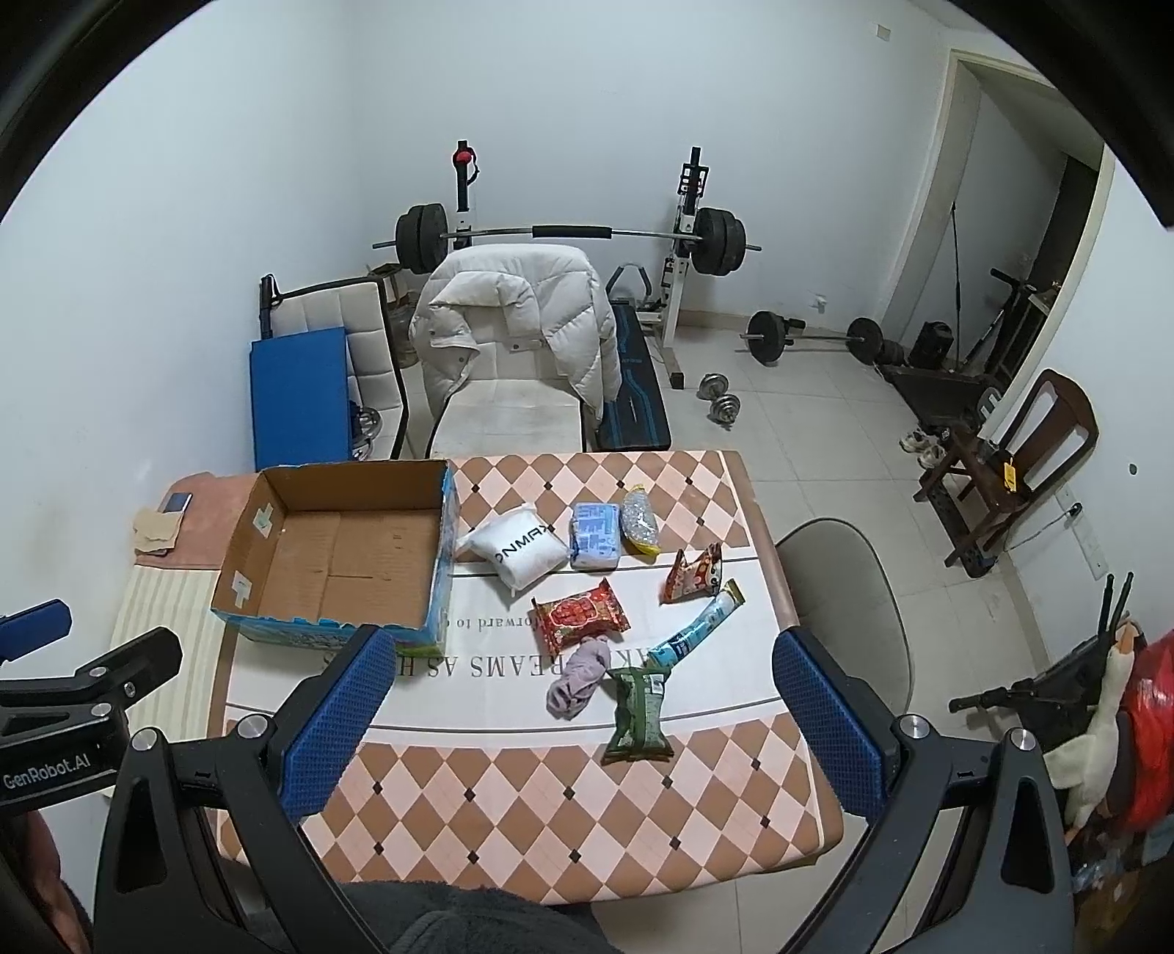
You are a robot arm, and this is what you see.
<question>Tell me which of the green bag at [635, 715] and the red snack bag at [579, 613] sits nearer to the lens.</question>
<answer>the green bag</answer>
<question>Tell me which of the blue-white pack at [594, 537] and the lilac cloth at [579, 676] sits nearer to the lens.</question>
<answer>the lilac cloth</answer>
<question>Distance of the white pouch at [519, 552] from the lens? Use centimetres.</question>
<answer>61 centimetres</answer>
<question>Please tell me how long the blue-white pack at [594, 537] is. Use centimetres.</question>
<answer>10 centimetres</answer>
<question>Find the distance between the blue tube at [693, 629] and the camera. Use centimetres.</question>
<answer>58 centimetres</answer>
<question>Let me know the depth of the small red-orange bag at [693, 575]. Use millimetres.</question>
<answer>607 millimetres</answer>
